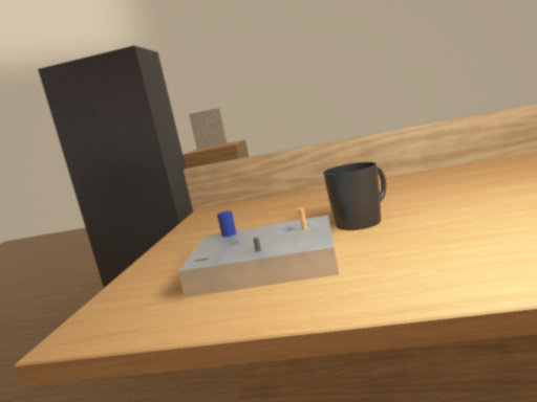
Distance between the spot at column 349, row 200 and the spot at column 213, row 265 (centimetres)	26.2 cm
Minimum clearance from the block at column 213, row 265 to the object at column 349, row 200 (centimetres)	3.2 cm
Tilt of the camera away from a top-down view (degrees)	78°
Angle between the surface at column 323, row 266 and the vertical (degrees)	0°
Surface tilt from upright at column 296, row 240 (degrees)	90°
